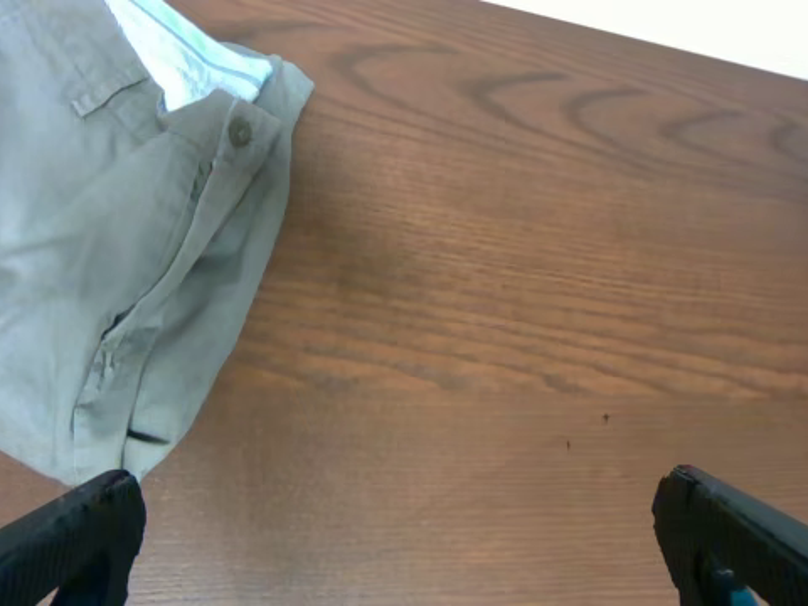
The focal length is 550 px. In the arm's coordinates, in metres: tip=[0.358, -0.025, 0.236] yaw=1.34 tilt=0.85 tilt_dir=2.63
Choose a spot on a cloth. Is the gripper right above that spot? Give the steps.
Cloth: at (73, 194)
Going straight down, the gripper lands at: (269, 499)
Offset right in the picture ≈ -0.125 m
Offset up in the picture ≈ 0.158 m
Picture right, in the arm's axes = (cos(yaw), sin(yaw)) = (cos(1.34), sin(1.34)) = (0.229, 0.973)
Picture up, in the arm's axes = (-sin(yaw), cos(yaw)) = (-0.973, 0.229)
Move = offset right × picture right + offset up × picture up = -0.125 × (0.229, 0.973) + 0.158 × (-0.973, 0.229) = (-0.182, -0.085) m
Goal = tip + move = (0.358, -0.025) + (-0.182, -0.085) = (0.176, -0.110) m
Distance to move = √((-0.182)² + (-0.085)²) = 0.201 m
Lined up (within 0.02 m)? 0.201 ≥ 0.02, so no
